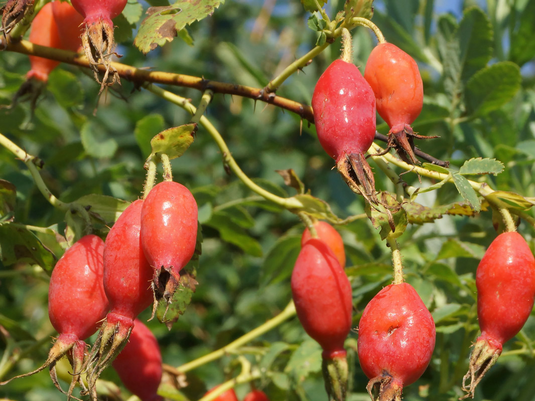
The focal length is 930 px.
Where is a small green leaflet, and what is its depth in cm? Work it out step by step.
Position in the image: (172, 142)
Edges: (147, 160), (196, 128)
Span in the image = sqrt((196 - 147)**2 + (160 - 128)**2) = 59 px
True span ~ 1.1 cm
Distance = focal length * true span / span in the image = 930 * 1.1 / 59 = 17.3 cm
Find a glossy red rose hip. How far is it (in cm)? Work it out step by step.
Position in the image: (500, 301)
Edges: (472, 396), (519, 234)
Span in the image = sqrt((519 - 472)**2 + (396 - 234)**2) = 169 px
True span ~ 3.1 cm
Distance = focal length * true span / span in the image = 930 * 3.1 / 169 = 17.1 cm
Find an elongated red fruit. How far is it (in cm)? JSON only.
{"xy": [121, 289], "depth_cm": 16.4}
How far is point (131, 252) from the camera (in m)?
0.165
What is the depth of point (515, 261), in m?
0.169
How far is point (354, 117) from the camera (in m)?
0.163
